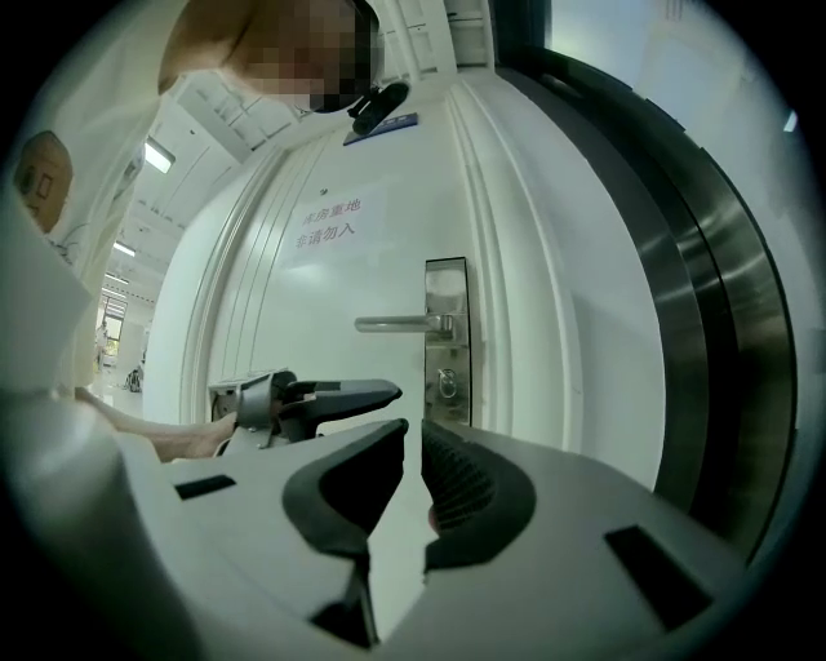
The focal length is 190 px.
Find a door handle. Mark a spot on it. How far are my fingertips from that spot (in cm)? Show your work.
Where the fingertips would meet: at (401, 420), depth ~ 10.7 cm
Door handle: at (440, 324), depth ~ 23.7 cm
Ahead = object depth - fingertip depth = 23.7 - 10.7 = 13.0 cm
Right of the fingertips ~ 4.0 cm
Down from the fingertips ~ -5.8 cm
Total distance = sqrt(ahead**2 + right**2 + down**2) = sqrt(13.0**2 + 4.0**2 + (-5.8)**2) = 14.8 cm
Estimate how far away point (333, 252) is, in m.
0.398
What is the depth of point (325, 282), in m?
0.382
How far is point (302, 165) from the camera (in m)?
0.585
